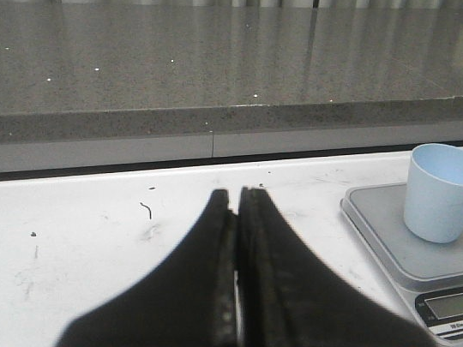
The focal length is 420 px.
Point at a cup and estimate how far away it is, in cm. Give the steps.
Pixel: (428, 215)
Edges: (417, 234), (460, 149)
Apparent size = √((460 − 417)² + (234 − 149)²) = 95 px
Physical size ≈ 10.1 cm
Depth = focal length × physical size ÷ apparent size = 420 × 10.1 ÷ 95 = 44.7 cm
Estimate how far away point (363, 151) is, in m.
0.674
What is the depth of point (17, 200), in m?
0.526
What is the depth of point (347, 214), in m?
0.502
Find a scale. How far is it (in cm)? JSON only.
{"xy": [455, 285], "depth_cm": 41.3}
